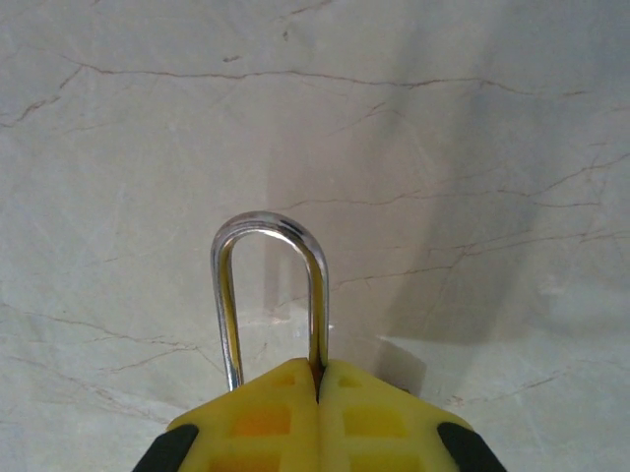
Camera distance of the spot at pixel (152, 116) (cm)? Looks like 10.0 cm.
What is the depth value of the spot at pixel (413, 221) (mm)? Estimated at 92 mm.
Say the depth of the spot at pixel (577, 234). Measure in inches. That's 3.3 in.
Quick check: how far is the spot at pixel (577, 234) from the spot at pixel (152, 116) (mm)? Somewhere around 105 mm.
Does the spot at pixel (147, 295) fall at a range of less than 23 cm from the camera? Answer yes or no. yes
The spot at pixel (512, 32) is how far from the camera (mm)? The depth is 75 mm.
